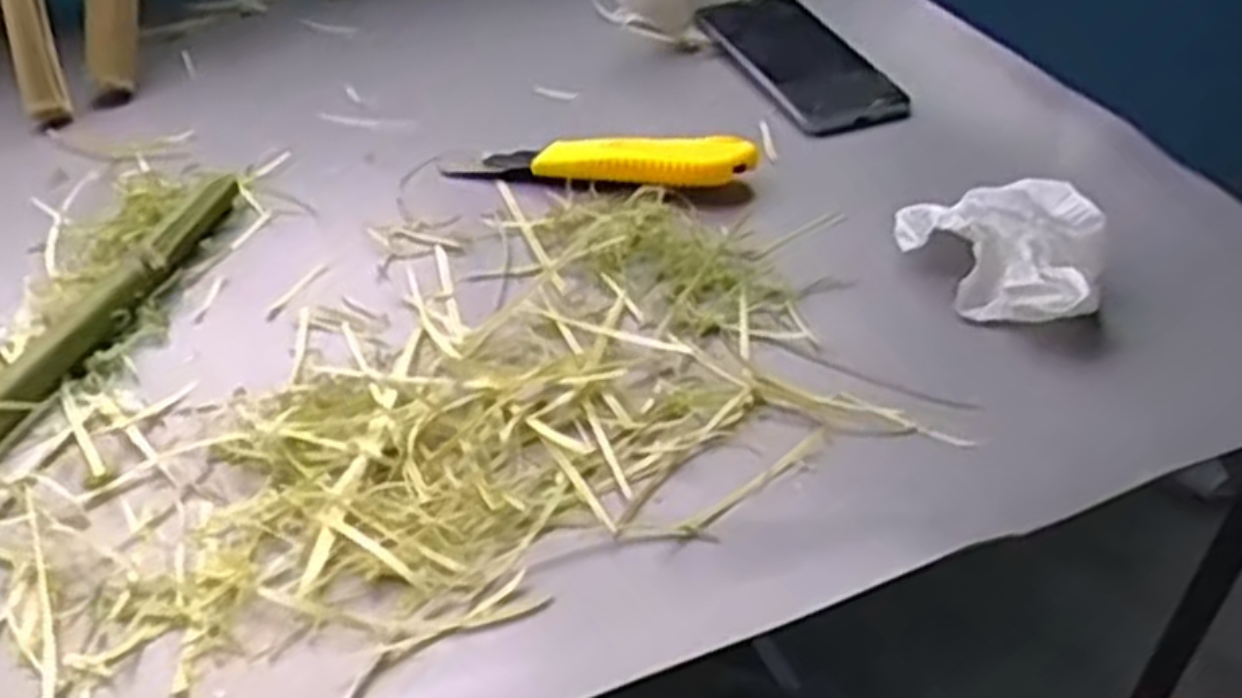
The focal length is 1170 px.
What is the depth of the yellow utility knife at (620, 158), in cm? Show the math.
Edges: (443, 163), (760, 161)
Actual size across the view ≈ 17.6 cm
Size in the image = √((760 − 443)² + (163 − 161)²) = 317 px
Depth = focal length × actual size / size in the image = 1170 × 17.6 / 317 = 65.0 cm
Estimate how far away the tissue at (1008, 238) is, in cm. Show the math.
Edges: (894, 239), (1105, 239)
Actual size across the view ≈ 10.3 cm
Size in the image = 1105 − 894 = 211 px
Depth = focal length × actual size / size in the image = 1170 × 10.3 / 211 = 57.1 cm
